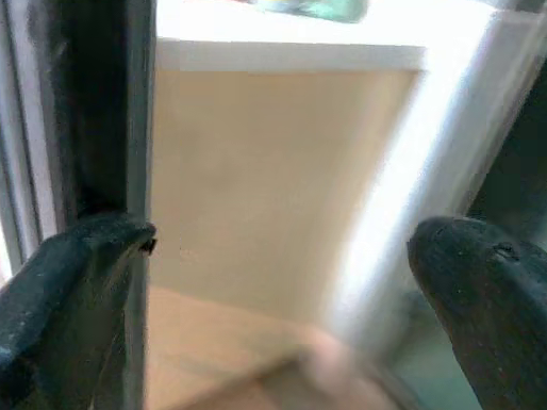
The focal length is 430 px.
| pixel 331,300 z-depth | 0.86 metres |
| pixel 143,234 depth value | 0.09 metres |
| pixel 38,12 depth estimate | 0.07 metres |
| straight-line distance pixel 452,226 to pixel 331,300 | 0.80 metres |
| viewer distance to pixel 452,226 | 0.09 metres |
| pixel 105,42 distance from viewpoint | 0.08 metres |
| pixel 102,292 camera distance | 0.08 metres |
